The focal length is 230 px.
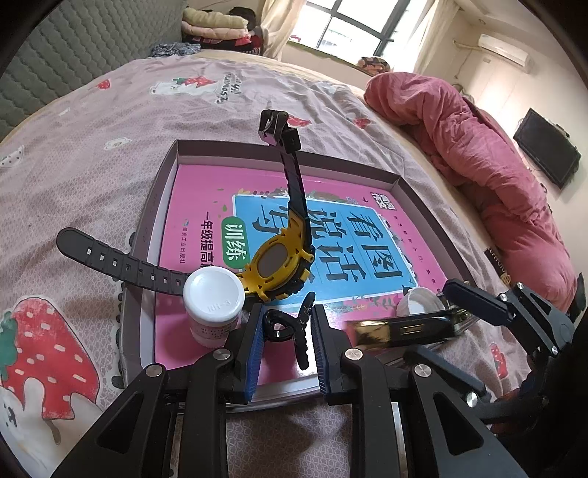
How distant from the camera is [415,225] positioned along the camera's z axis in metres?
0.27

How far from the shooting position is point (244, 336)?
9.1 cm

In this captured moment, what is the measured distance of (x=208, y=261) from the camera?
0.493ft

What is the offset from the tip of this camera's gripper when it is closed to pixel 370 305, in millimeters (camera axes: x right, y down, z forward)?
(63, 7, 37)

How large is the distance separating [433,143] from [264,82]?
0.62 metres

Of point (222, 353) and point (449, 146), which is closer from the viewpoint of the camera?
point (222, 353)

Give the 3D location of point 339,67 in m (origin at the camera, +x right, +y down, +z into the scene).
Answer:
(0.606, -2.268, 2.048)

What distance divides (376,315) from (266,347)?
0.294ft

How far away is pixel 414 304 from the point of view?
0.574 feet

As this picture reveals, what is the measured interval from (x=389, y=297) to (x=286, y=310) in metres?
0.09

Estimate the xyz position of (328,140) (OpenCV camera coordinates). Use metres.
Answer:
(0.068, -0.199, 0.367)

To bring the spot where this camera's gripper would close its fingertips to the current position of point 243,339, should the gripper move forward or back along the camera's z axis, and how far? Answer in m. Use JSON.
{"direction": "back", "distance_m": 0.042}

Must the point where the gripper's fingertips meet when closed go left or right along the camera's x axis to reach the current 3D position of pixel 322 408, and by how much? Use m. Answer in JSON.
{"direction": "right", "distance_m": 0.020}

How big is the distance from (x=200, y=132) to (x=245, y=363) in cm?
29.5

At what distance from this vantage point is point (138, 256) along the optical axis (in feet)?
0.36

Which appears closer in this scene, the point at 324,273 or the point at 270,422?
the point at 270,422

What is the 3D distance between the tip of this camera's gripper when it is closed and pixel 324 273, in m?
0.06

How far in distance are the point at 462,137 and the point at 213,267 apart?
2.652 feet

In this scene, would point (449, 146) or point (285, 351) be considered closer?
point (285, 351)

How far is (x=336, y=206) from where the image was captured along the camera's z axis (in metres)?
0.24

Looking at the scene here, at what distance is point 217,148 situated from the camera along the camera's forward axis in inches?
8.26

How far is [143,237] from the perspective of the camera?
0.394 feet

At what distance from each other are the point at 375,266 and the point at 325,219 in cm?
6.6

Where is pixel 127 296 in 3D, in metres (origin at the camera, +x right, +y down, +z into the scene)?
(-0.080, 0.022, 0.089)

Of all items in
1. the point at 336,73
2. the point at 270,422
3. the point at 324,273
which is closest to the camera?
the point at 270,422

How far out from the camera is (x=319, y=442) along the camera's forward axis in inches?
4.01

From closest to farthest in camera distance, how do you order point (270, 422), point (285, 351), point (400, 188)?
point (270, 422), point (285, 351), point (400, 188)
